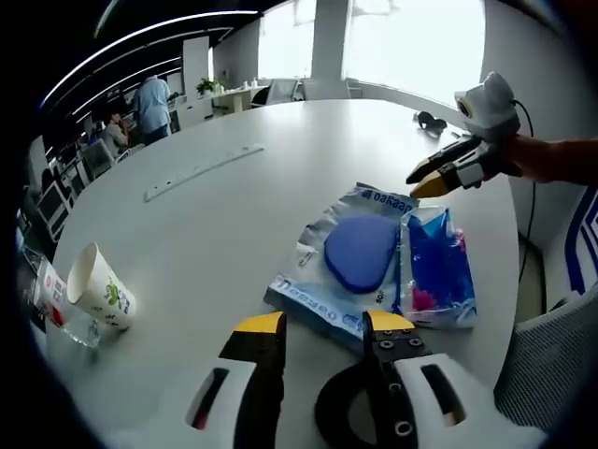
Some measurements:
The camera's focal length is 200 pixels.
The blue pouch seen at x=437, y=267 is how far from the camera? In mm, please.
It's about 185 mm away.
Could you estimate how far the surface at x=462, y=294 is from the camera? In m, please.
I'd estimate 0.141 m.
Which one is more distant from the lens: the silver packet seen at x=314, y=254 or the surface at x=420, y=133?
the surface at x=420, y=133
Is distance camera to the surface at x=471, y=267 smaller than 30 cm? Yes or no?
yes
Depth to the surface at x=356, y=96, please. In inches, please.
77.2 in or so.
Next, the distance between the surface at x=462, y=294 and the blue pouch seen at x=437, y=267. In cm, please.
They're about 4.8 cm apart.
